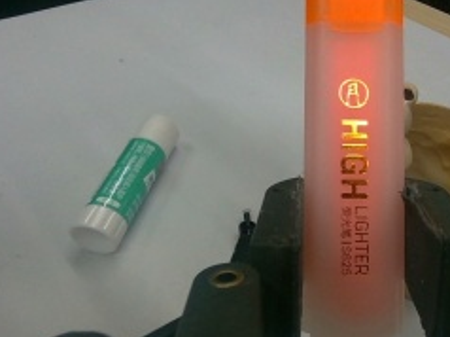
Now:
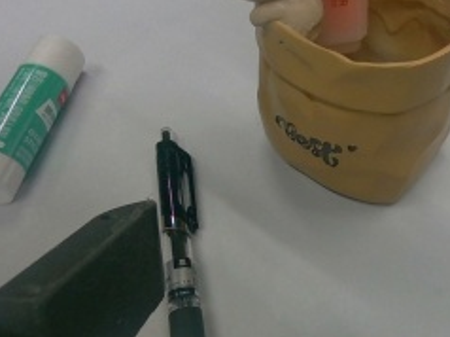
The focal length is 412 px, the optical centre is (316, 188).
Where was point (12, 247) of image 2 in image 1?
[110, 293]
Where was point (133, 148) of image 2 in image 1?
[216, 221]
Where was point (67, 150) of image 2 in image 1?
[159, 214]
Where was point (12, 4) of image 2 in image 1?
[113, 75]
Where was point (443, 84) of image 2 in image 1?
out of view
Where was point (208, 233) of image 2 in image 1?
hidden
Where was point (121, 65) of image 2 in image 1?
[207, 145]
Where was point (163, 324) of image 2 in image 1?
out of view
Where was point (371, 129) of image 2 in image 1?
hidden
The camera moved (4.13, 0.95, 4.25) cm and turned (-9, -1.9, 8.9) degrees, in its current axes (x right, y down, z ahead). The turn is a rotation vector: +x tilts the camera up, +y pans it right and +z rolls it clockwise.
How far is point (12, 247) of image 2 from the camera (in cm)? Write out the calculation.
Same point in image 1: (110, 293)
Lens distortion: small
Corrected for the turn = (110, 293) rotated by (9, 1.9, -8.9) degrees = (146, 253)
Parallax in x = 146 - 12 = 134 px
Pixels from centre = 146 - 316 = -170 px
Depth = (focal length × move right - pixels from centre × move ahead) / parallax = (412 × 4.13 - (-170) × 4.25) / 134 = (1701.56 - (-722.5)) / 134 = 2424.06 / 134 = 18.1 cm
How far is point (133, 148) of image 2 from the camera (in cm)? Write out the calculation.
Same point in image 1: (216, 221)
Lens distortion: small
Corrected for the turn = (216, 221) rotated by (9, 1.9, -8.9) degrees = (232, 170)
Parallax in x = 232 - 133 = 99 px
Pixels from centre = 232 - 316 = -84 px
Depth = (focal length × move right - pixels from centre × move ahead) / parallax = (412 × 4.13 - (-84) × 4.25) / 99 = (1701.56 - (-357)) / 99 = 2058.56 / 99 = 20.8 cm
